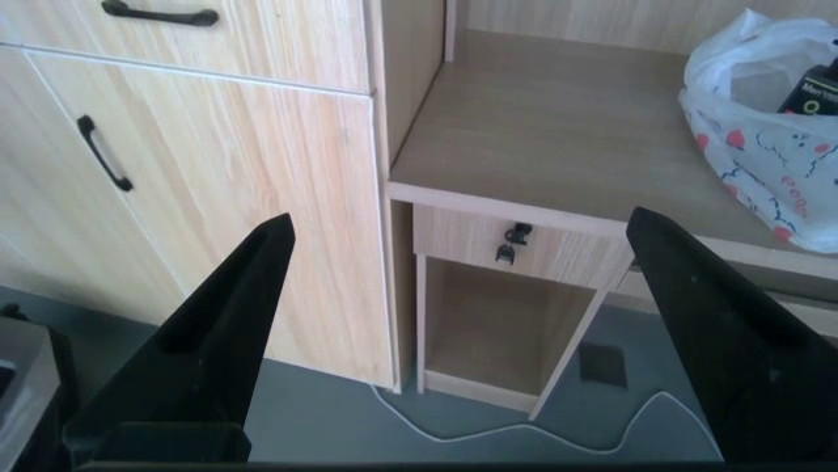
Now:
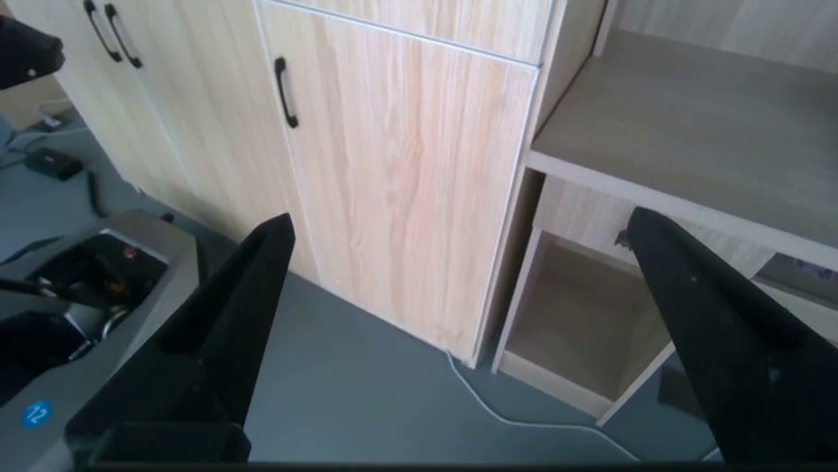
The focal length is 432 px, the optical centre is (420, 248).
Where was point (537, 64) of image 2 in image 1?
[369, 93]
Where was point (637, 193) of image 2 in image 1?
[504, 209]
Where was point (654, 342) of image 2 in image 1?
[561, 335]
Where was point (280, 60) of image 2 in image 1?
[86, 120]
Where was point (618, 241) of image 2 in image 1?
[499, 257]
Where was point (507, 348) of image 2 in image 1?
[427, 368]
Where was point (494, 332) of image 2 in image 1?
[409, 356]
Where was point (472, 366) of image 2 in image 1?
[397, 391]
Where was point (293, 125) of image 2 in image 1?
[127, 187]
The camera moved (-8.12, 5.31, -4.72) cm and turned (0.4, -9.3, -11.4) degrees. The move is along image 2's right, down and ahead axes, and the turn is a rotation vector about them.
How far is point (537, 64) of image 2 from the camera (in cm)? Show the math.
Match in image 1: (369, 93)
Lens distortion: small
With the camera's turn undone = (369, 93) rotated by (-0.4, 9.3, 11.4) degrees = (470, 96)
Disparity in x = 470 - 537 = -67 px
Pixels from centre = 470 - 420 = 50 px
Depth = (focal length * move right - pixels from centre * move ahead) / disparity = (432 * (-8.12) - 50 * (-4.72)) / (-67) = (-3507.84 - (-236)) / (-67) = -3271.84 / (-67) = 48.8 cm
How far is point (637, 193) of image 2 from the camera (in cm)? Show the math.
Match in image 1: (504, 209)
Lens distortion: small
With the camera's turn undone = (504, 209) rotated by (-0.4, 9.3, 11.4) degrees = (585, 236)
Disparity in x = 585 - 637 = -52 px
Pixels from centre = 585 - 420 = 165 px
Depth = (focal length * move right - pixels from centre * move ahead) / disparity = (432 * (-8.12) - 165 * (-4.72)) / (-52) = (-3507.84 - (-778.8)) / (-52) = -2729.04 / (-52) = 52.5 cm
